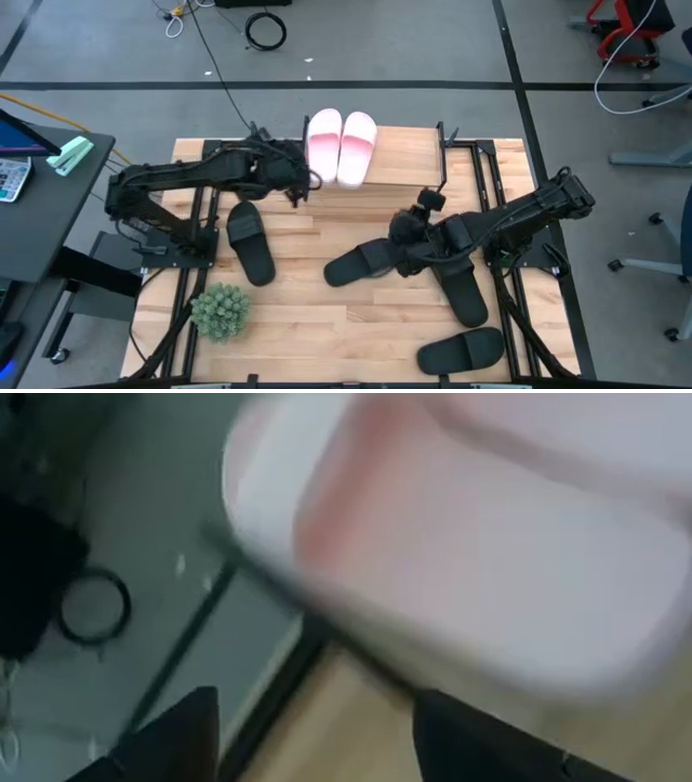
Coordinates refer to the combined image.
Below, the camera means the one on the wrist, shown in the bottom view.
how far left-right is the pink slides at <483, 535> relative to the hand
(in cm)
Right 7.5 cm.
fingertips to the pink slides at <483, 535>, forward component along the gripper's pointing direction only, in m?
Approximately 0.116 m.
